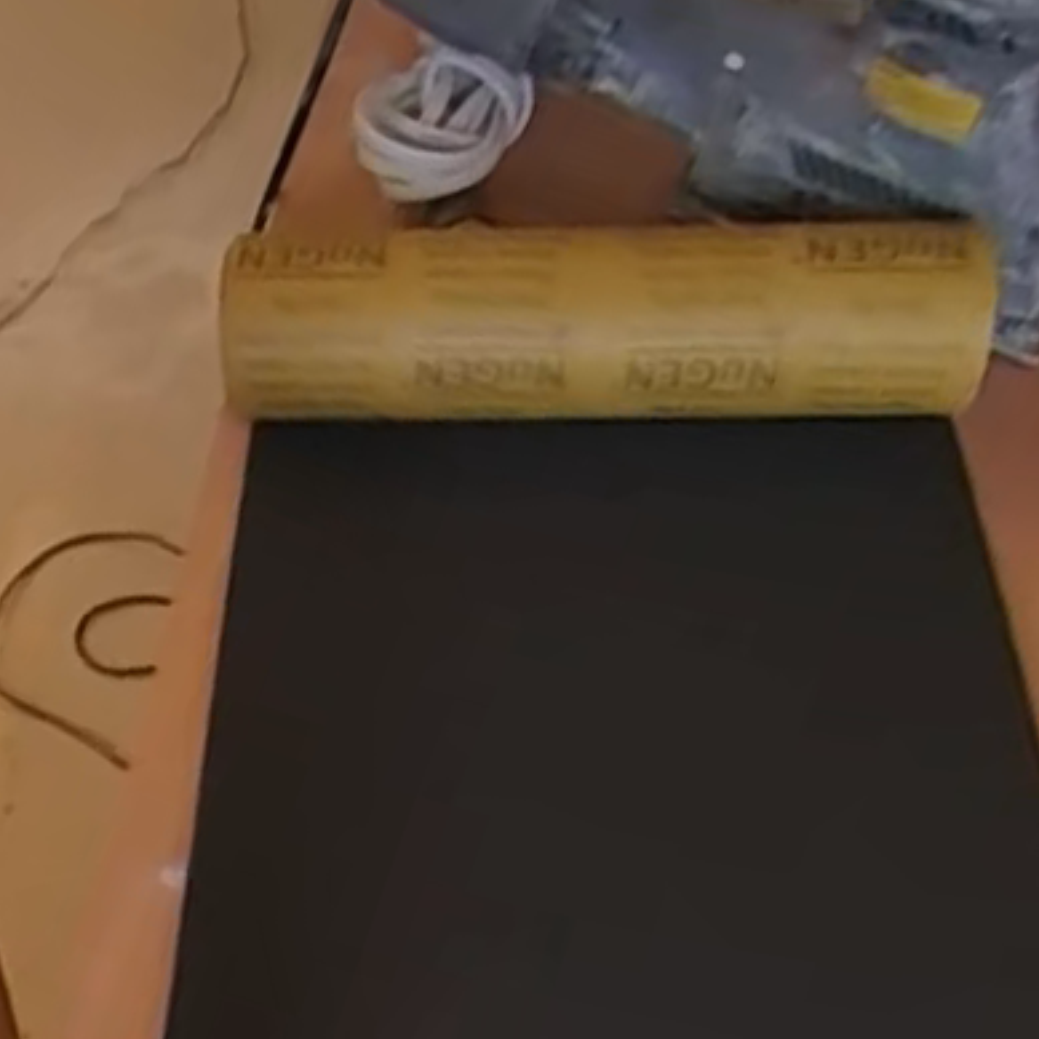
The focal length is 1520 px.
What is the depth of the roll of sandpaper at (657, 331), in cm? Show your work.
Edges: (221, 326), (995, 317)
Real size ≈ 32.5 cm
Apparent size = √((995 − 221)² + (326 − 317)²) = 774 px
Distance = focal length × real size ÷ apparent size = 1520 × 32.5 ÷ 774 = 63.8 cm
